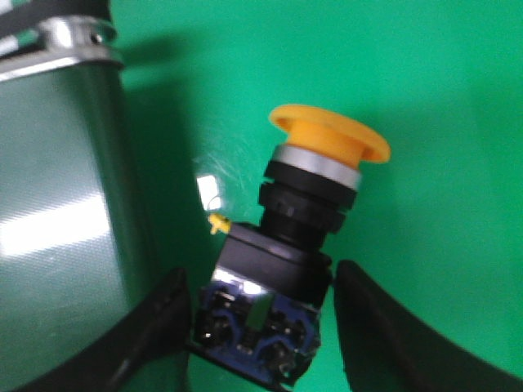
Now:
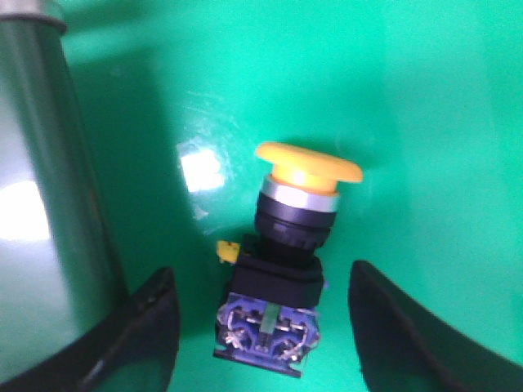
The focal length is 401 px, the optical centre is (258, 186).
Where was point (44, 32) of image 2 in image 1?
[110, 74]
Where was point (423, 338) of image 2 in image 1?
on the gripper
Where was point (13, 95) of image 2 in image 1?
[87, 122]
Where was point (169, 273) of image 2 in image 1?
on the gripper
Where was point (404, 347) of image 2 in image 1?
on the gripper
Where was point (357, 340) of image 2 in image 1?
on the gripper
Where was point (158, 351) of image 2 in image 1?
on the gripper
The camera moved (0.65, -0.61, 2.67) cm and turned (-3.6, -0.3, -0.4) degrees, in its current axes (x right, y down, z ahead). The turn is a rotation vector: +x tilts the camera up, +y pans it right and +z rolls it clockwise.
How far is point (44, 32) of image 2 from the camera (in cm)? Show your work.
Match in image 1: (110, 74)
Lens distortion: small
Without the rotation = (110, 74) rotated by (3.6, 0.3, 0.4) degrees = (110, 46)
Parallax in x = 110 − 44 = 66 px
Pixels from centre = 110 − 258 = -148 px
Depth = (focal length × move right − pixels from centre × move ahead) ÷ parallax = (401 × 0.65 − (-148) × 2.67) ÷ 66 = (260.65 − (-395.16)) ÷ 66 = 655.81 ÷ 66 = 9.9 cm
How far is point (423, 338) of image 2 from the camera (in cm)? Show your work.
Match in image 1: it moves with the camera, so can't triangulate
Depth by eye ≈ 7.5 cm
